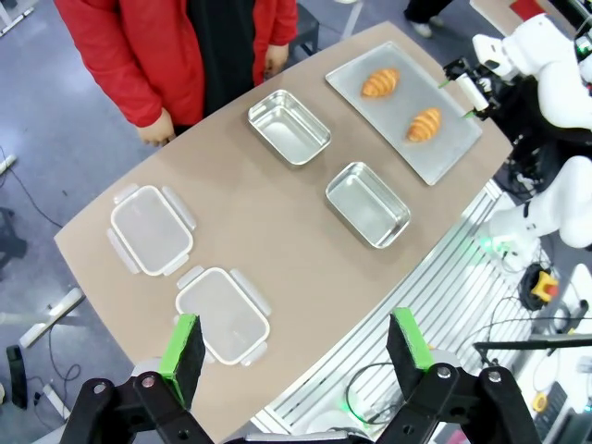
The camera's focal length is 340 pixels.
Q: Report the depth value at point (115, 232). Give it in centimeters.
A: about 66.8 cm
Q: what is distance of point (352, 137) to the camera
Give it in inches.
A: about 32.2 in
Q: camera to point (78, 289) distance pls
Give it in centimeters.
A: about 139.6 cm
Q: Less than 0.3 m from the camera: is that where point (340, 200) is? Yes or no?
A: no
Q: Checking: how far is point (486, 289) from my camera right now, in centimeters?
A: about 92.4 cm
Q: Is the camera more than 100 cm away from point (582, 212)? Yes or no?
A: no
